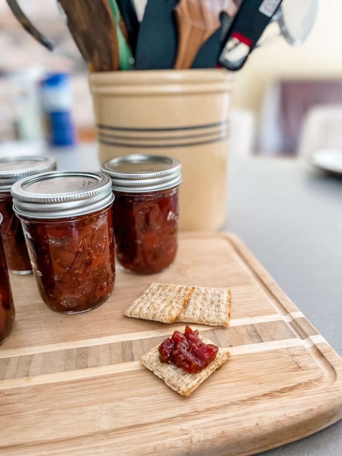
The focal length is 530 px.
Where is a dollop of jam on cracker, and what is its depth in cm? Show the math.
Position in the image: (187, 351)
Edge pixels: (159, 346), (215, 356)
Span in pixels = sqrt((215 - 159)^2 + (356 - 346)^2) = 57 px
Actual span ≈ 3.7 cm
Depth = focal length * actual span / span in pixels = 530 * 3.7 / 57 = 34.4 cm
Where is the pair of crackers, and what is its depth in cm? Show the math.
Position in the image: (183, 305)
Edge pixels: (132, 304), (230, 306)
Span in pixels = sqrt((230 - 132)^2 + (306 - 304)^2) = 98 px
Actual span ≈ 7.4 cm
Depth = focal length * actual span / span in pixels = 530 * 7.4 / 98 = 40.0 cm
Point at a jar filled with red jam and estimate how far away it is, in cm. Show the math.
Position in the image: (69, 238)
Edge pixels: (56, 172), (82, 311)
Span in pixels = sqrt((82 - 56)^2 + (311 - 172)^2) = 141 px
Actual span ≈ 10.1 cm
Depth = focal length * actual span / span in pixels = 530 * 10.1 / 141 = 38.0 cm
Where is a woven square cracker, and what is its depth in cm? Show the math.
Position in the image: (179, 373)
Edge pixels: (147, 368), (228, 358)
Span in pixels = sqrt((228 - 147)^2 + (368 - 358)^2) = 82 px
Actual span ≈ 5.2 cm
Depth = focal length * actual span / span in pixels = 530 * 5.2 / 82 = 33.6 cm
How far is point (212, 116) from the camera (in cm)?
48.6
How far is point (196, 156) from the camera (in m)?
0.494
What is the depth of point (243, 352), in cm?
35.6
